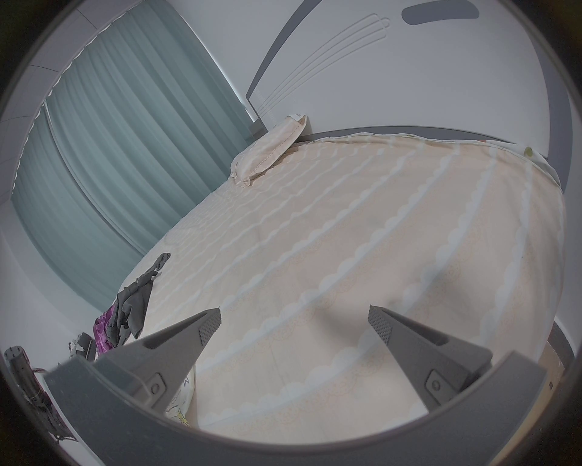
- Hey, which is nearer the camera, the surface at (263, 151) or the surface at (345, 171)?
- In the comparison between the surface at (263, 151) and the surface at (345, 171), the closer to the camera is the surface at (345, 171).
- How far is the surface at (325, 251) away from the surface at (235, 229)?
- The actual distance between the surface at (325, 251) and the surface at (235, 229) is close to 267 mm.
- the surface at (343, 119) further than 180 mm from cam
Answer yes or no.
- yes
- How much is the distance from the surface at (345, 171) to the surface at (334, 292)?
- The actual distance between the surface at (345, 171) and the surface at (334, 292) is close to 275 mm.
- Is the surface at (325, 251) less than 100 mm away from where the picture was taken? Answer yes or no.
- no
